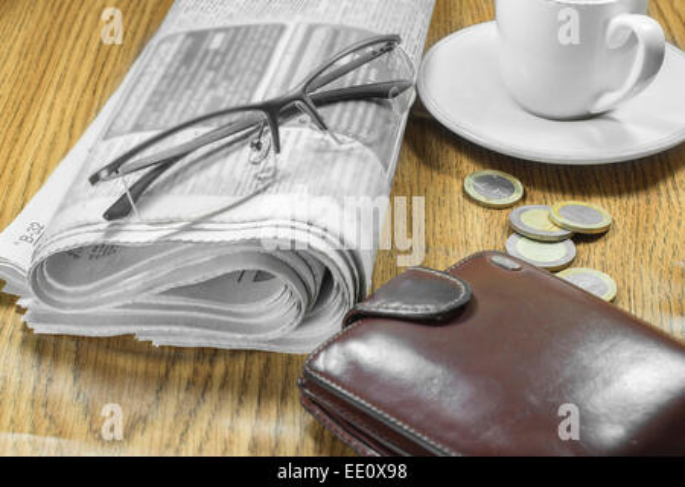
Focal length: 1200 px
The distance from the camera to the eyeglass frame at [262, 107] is 44.2 cm.
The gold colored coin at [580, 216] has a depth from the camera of 45.5 cm.
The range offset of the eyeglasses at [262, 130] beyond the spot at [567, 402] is 8.3 cm.
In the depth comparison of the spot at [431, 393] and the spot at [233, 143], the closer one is the spot at [431, 393].
